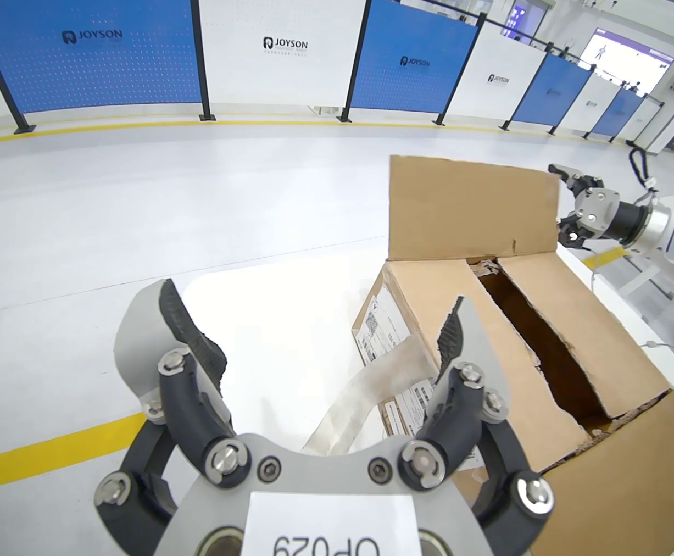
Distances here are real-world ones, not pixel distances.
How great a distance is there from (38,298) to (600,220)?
1.77 meters

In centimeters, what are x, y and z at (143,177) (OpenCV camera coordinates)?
(-126.7, -66.1, 162.9)

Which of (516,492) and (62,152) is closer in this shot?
(516,492)

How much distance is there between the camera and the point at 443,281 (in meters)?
0.31

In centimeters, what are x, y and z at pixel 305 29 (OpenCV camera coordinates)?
(-26.5, -213.0, 219.7)

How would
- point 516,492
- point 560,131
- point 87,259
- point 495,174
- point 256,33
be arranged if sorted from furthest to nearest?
point 560,131 > point 256,33 > point 87,259 > point 495,174 > point 516,492

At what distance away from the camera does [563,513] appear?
0.572 ft

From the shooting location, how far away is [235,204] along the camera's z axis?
1617 mm

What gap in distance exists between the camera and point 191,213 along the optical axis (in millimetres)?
1489

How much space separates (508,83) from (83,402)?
494.4 cm

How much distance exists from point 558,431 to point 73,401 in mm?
1269

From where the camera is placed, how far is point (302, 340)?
39.9cm

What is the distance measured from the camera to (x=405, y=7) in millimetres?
2356

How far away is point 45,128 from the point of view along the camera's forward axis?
5.927ft

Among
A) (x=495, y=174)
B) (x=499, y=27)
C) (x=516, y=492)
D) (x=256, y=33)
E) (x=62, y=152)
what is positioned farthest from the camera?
(x=499, y=27)

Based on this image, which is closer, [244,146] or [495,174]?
[495,174]

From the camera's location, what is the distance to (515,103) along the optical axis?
361.7 cm

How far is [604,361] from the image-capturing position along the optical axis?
29.6 cm

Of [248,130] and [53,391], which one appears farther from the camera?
[248,130]

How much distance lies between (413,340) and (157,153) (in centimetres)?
232.3

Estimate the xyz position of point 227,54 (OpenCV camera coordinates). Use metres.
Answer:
(-0.909, -1.863, 2.093)

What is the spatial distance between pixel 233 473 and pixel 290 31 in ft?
9.92

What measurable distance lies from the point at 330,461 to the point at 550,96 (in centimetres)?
545.5
